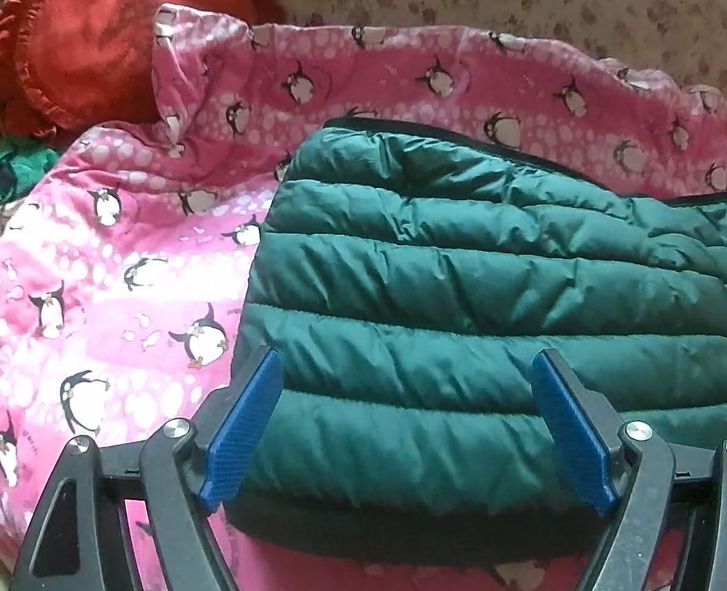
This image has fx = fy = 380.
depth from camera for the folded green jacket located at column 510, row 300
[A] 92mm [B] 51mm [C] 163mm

[C]

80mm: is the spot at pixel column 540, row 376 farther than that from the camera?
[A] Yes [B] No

[A]

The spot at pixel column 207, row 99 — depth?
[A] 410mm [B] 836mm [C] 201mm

[A]

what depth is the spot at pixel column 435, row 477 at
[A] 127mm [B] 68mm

[A]

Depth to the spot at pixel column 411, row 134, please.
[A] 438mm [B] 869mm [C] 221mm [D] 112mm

[C]

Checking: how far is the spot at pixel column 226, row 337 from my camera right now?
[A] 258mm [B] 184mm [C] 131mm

[A]

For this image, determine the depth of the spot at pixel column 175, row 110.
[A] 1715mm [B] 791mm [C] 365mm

[C]

